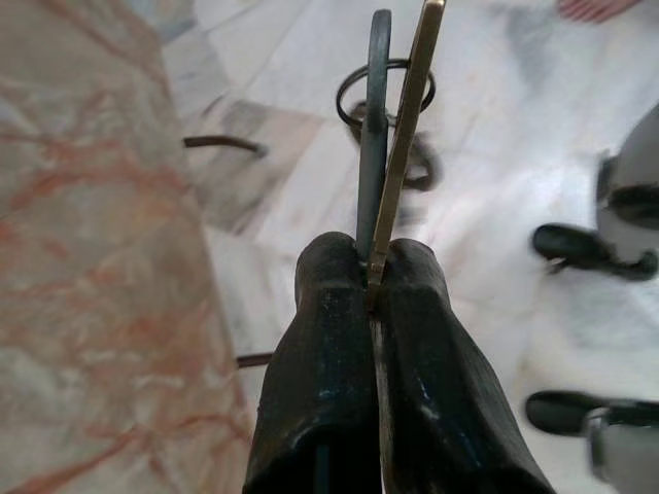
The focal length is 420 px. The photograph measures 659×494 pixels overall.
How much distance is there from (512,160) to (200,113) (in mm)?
701

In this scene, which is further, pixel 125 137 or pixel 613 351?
pixel 613 351

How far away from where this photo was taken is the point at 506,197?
29.49 inches

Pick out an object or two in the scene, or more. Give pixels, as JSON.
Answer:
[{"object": "key ring", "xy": [387, 98]}]

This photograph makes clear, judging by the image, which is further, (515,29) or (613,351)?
(515,29)

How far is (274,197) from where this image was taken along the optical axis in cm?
89.9

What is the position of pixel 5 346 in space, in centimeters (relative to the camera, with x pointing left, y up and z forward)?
(26.8, -8.2, 34.0)

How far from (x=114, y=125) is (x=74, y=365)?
1.097 ft

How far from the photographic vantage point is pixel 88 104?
0.534m

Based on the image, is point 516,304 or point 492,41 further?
point 492,41

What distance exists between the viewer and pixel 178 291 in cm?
55.7

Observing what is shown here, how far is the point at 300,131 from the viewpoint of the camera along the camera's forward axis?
0.906m

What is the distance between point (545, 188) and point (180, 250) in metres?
0.615

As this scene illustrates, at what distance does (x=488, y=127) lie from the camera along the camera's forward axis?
30.85 inches

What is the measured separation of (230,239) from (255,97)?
0.331m

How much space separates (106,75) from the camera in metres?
0.591

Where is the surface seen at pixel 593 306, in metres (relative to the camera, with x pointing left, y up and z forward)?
(-0.422, -0.097, 0.673)

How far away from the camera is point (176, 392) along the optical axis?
488 millimetres
